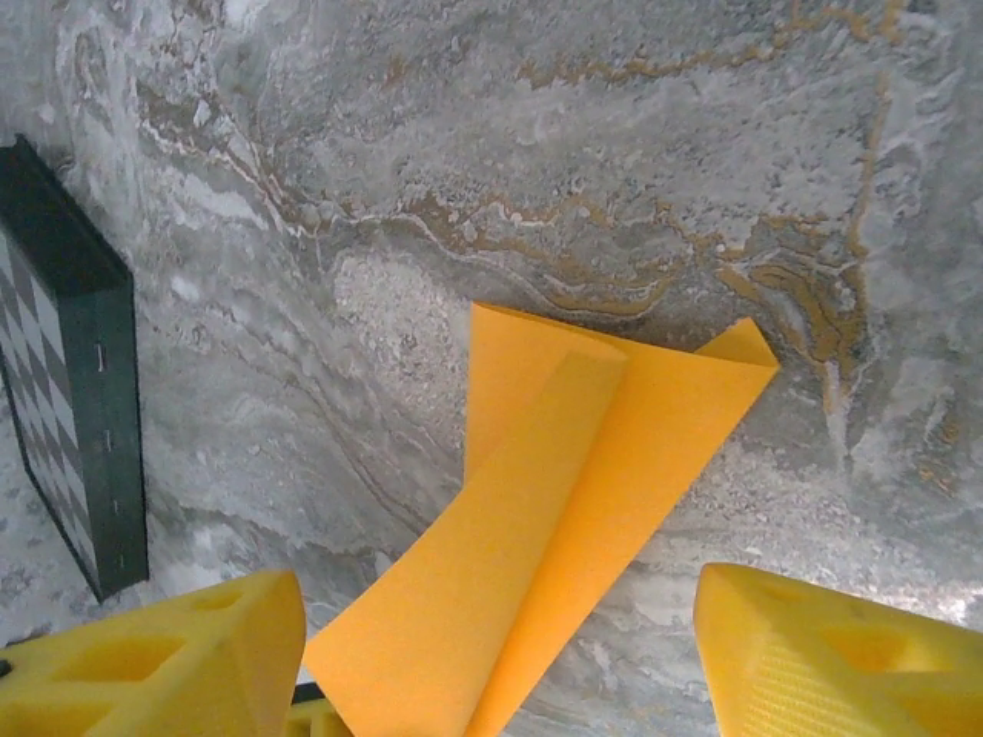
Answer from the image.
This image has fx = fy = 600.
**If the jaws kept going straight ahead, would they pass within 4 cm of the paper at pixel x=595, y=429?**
Yes

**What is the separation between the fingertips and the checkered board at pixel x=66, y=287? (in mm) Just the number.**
349

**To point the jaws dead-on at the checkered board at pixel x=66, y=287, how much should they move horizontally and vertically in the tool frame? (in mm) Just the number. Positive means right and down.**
-240, 29

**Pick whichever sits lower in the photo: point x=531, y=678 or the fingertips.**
Point x=531, y=678

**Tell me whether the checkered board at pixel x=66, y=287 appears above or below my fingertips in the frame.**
Above

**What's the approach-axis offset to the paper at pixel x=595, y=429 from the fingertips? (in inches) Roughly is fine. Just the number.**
2

